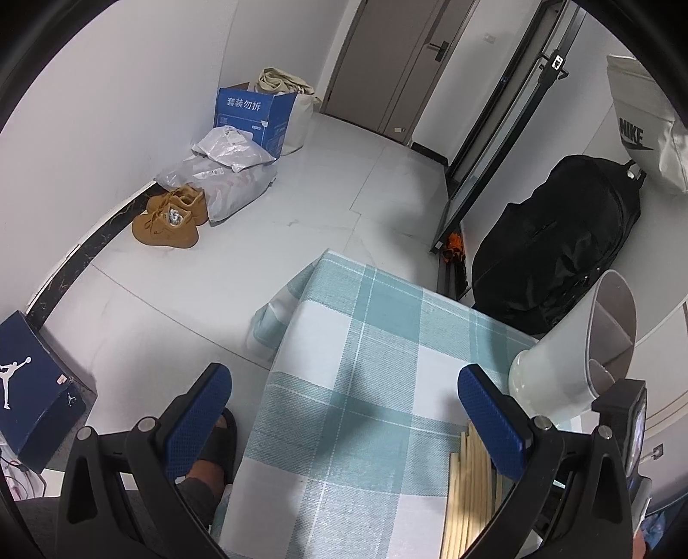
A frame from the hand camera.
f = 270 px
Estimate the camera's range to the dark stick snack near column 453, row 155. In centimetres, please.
I can't answer that: there isn't a dark stick snack in the photo.
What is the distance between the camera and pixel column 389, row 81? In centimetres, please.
167.7 centimeters
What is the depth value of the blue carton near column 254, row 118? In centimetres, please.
88.3 centimeters
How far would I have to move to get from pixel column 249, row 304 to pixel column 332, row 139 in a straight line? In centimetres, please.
144.3 centimeters
